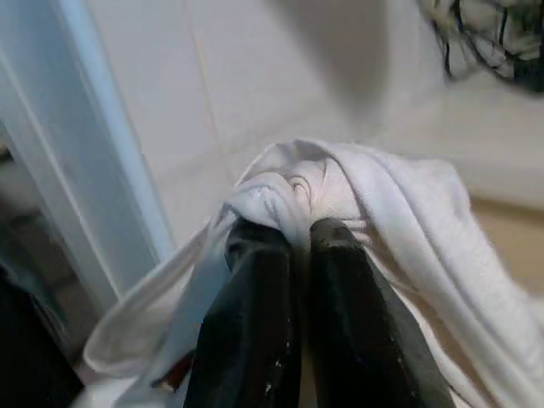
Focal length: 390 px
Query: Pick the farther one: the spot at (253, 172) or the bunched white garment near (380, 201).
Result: spot at (253, 172)
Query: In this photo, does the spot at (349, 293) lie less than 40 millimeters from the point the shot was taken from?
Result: No.
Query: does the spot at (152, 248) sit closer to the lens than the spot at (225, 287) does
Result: No.
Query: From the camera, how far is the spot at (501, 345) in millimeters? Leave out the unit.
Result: 93
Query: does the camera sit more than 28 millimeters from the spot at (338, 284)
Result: Yes.
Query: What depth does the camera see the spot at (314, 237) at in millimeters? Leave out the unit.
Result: 82
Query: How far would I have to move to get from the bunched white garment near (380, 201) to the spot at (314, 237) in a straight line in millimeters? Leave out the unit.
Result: 21
